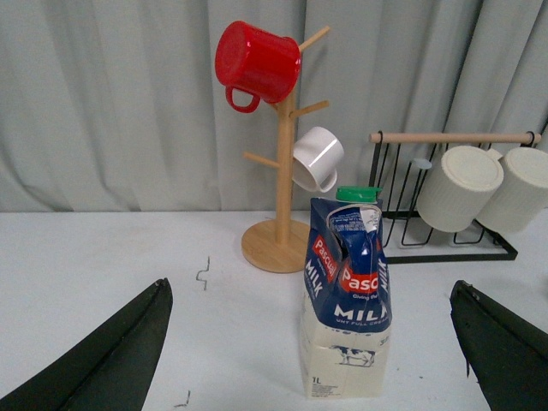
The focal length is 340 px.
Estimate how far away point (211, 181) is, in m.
0.569
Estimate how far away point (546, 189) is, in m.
0.409
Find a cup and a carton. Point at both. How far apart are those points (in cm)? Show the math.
Cup: at (258, 62), depth ≈ 33.9 cm
Carton: at (347, 312), depth ≈ 24.7 cm
Gap across the image ≈ 23.2 cm
Depth gap = 33.9 − 24.7 = 9.2 cm
Straight-line distance = √(gap across the image² + depth gap²) = √(23.2² + 9.2²) = 25.0 cm
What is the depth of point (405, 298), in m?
0.446
